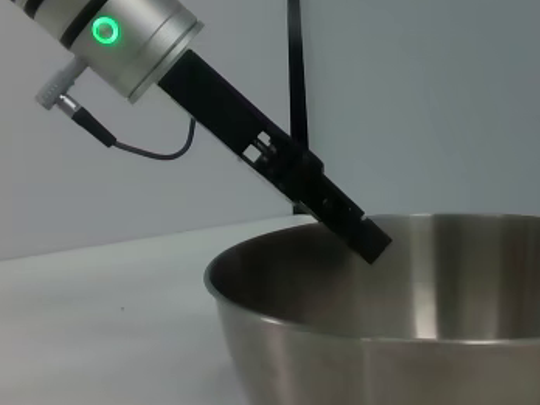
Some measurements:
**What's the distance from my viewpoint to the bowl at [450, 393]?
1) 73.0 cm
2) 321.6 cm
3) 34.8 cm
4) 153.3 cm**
3

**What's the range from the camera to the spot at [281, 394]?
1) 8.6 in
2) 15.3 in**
2

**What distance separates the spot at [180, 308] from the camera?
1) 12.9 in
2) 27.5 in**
2

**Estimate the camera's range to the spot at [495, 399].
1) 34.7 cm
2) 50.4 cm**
1

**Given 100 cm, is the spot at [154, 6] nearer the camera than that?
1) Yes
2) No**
1

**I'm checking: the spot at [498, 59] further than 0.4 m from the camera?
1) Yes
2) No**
1

